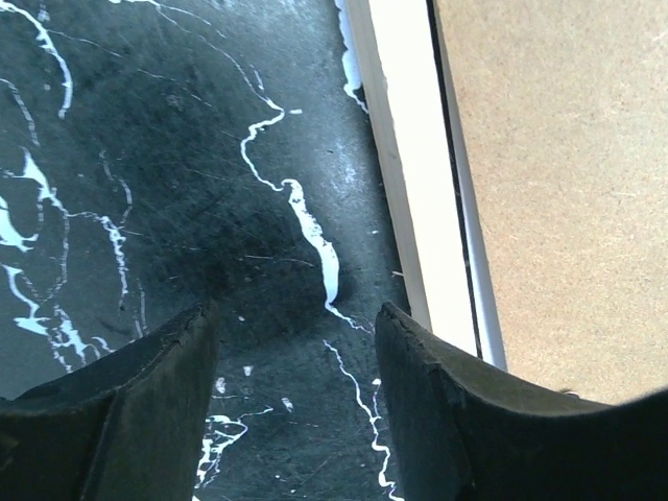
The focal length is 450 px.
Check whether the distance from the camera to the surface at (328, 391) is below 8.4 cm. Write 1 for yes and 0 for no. 0
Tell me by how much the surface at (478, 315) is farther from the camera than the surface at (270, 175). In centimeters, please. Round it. My estimate is 3 cm.
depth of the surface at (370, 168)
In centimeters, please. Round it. Close to 15 cm.
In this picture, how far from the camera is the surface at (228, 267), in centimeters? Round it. Depth: 15 cm.
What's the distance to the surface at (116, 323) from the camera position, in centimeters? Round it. Close to 15 cm.
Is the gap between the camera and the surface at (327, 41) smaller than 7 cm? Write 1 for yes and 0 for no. 0
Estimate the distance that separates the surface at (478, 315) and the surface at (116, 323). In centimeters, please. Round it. Best guess: 13 cm.
